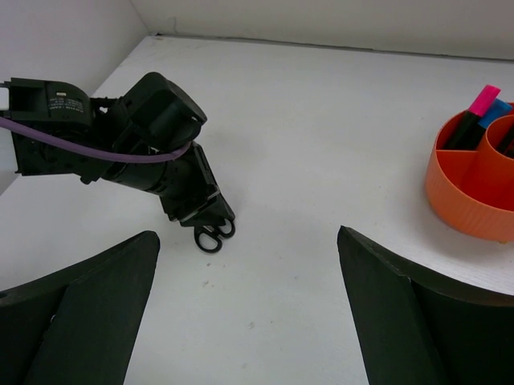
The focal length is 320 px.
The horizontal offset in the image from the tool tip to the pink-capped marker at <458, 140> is 24 cm right.
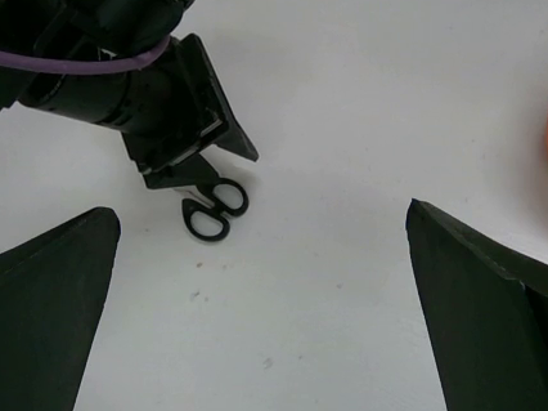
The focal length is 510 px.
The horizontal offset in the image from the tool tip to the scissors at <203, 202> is 7 cm left.
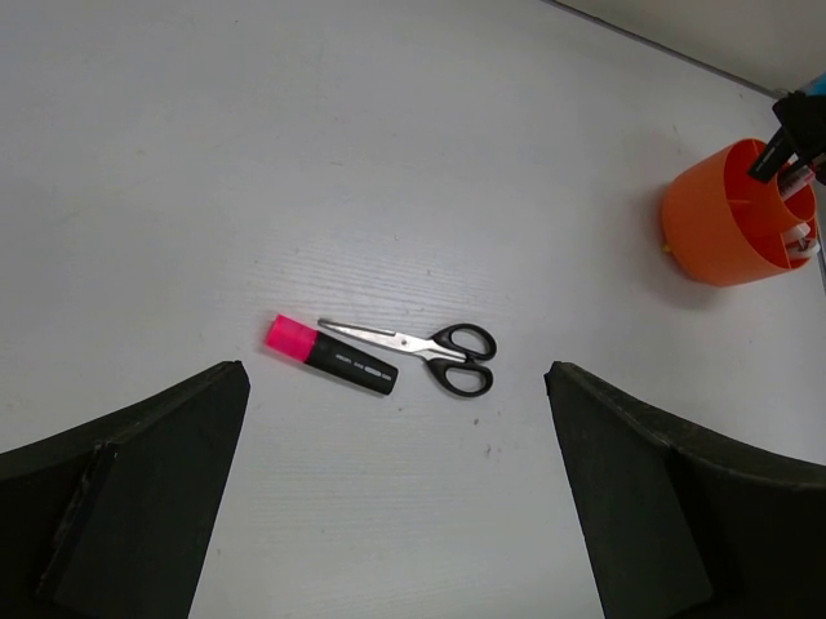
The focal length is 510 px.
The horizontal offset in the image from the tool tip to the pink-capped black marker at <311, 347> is 7 cm left.
